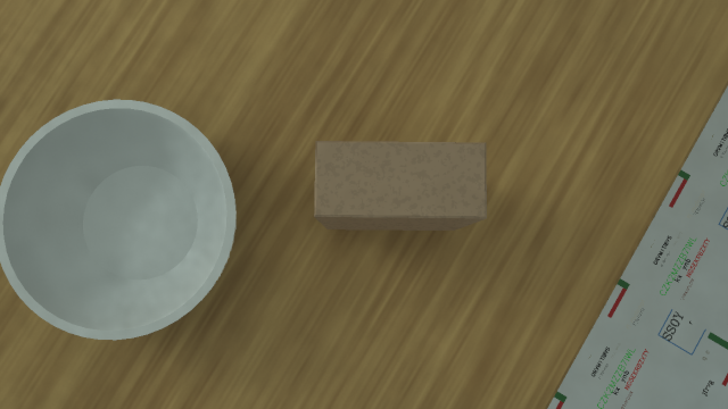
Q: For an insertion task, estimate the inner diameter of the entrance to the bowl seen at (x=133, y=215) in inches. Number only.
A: 4
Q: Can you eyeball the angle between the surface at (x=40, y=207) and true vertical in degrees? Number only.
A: 37
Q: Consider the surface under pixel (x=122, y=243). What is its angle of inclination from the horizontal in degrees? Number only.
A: 0
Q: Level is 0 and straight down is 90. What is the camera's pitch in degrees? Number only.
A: 84
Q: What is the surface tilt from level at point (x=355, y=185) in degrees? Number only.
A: 0
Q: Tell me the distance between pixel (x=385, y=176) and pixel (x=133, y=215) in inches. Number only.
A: 6
